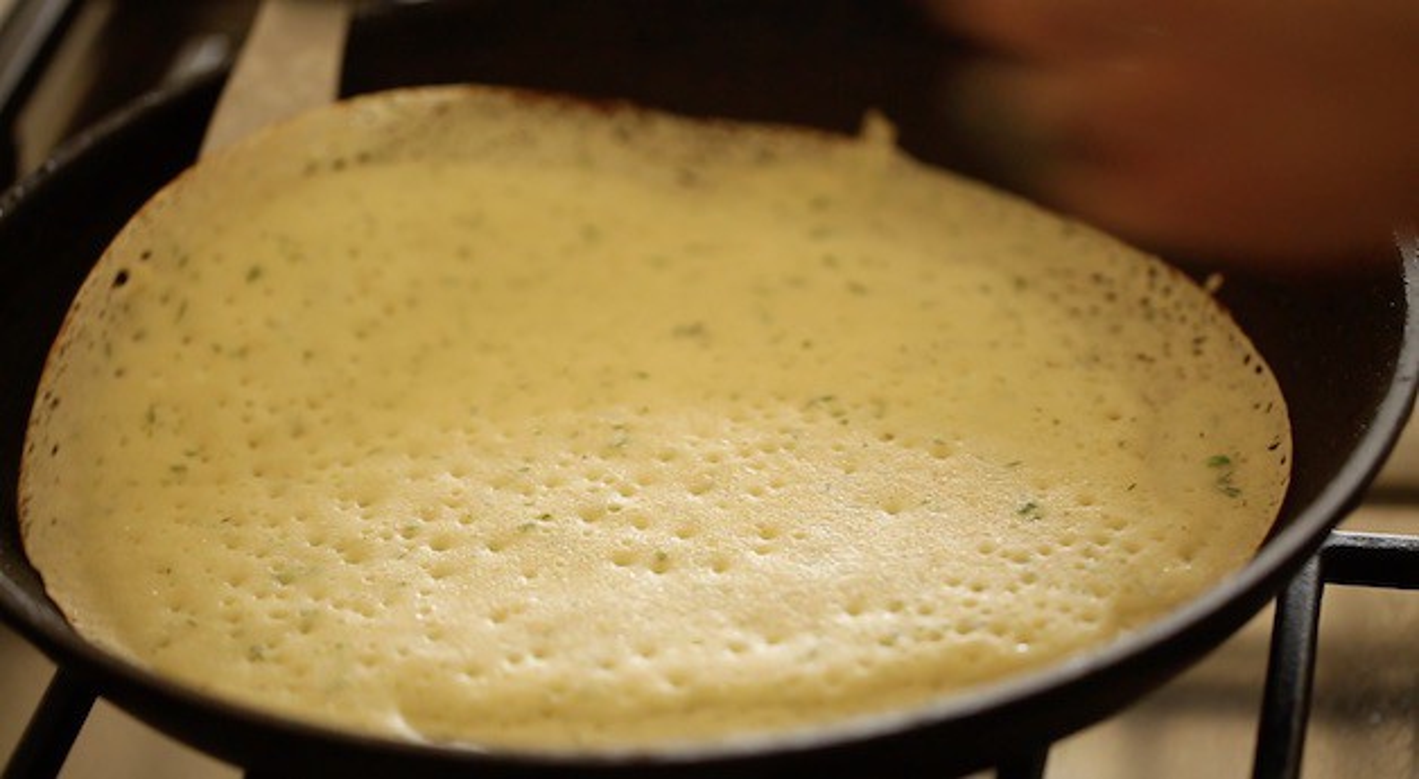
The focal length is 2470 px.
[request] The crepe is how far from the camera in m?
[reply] 0.425
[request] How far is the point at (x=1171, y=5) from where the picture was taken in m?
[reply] 0.446
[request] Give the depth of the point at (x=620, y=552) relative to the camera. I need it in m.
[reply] 0.399
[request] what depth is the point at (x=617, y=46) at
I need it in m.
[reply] 0.497
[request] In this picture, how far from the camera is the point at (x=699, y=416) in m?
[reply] 0.428
